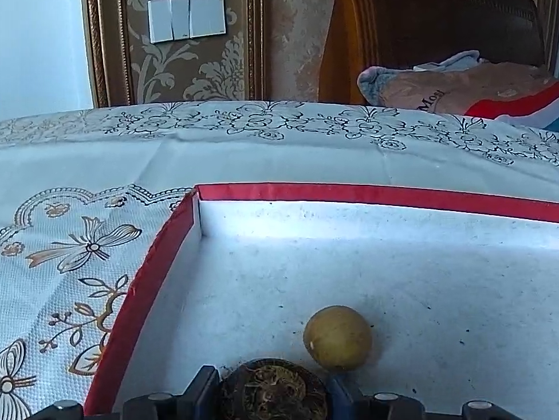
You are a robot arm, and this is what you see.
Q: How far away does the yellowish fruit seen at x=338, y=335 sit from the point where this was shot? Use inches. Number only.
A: 6.8
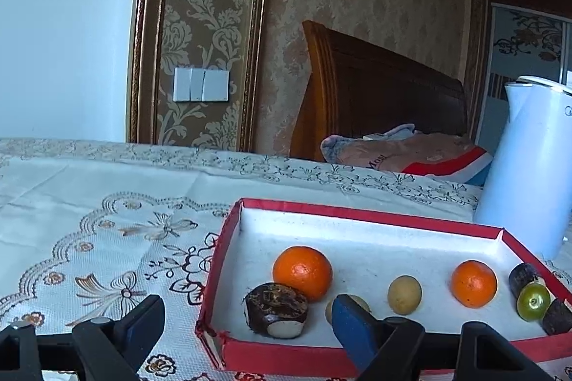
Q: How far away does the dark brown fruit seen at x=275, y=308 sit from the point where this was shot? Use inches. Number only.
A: 8.7
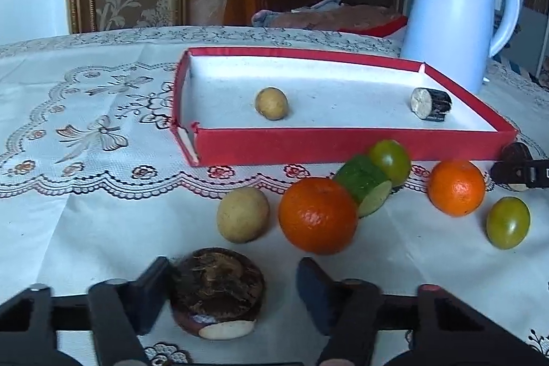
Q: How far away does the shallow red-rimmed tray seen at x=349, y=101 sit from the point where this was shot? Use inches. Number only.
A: 14.0
